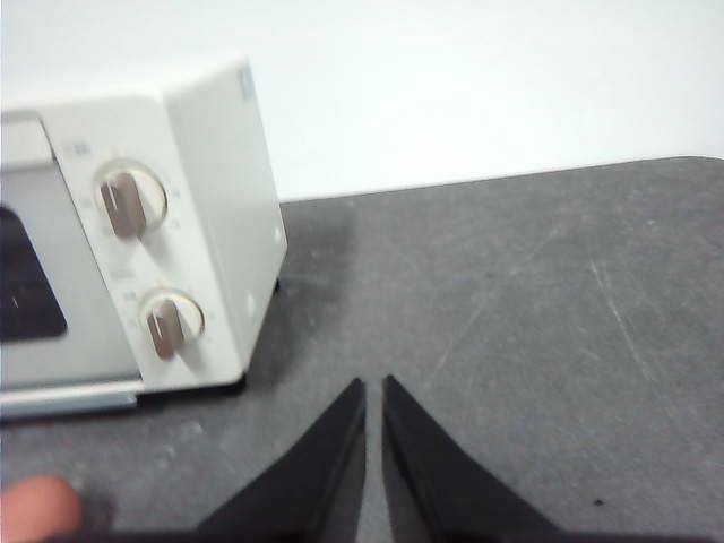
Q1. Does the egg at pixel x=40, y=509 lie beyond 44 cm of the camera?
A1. No

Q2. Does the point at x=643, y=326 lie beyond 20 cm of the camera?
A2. Yes

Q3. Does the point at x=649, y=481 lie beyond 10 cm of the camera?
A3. Yes

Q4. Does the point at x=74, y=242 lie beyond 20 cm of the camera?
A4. Yes

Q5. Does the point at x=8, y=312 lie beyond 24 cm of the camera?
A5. Yes

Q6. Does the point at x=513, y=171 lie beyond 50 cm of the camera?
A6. Yes

